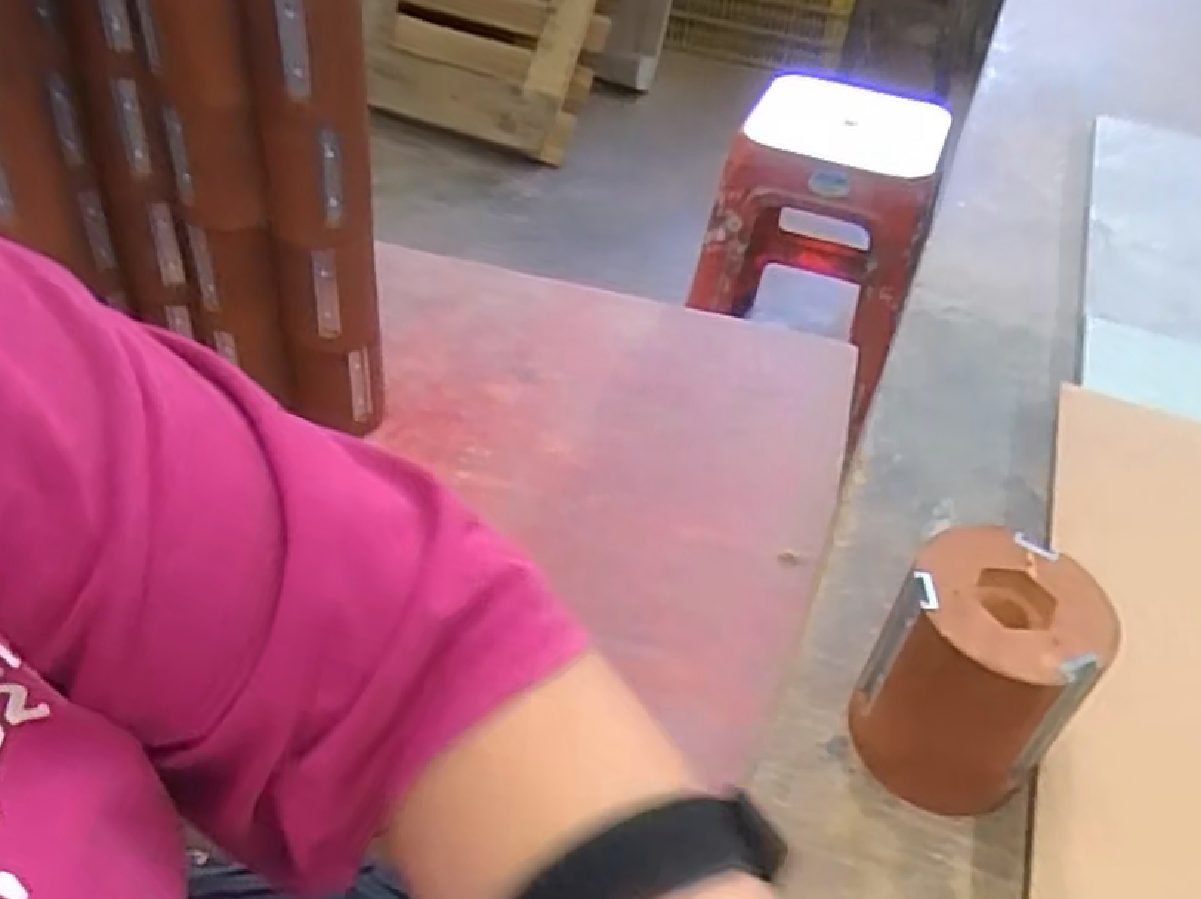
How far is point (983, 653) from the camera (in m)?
0.386
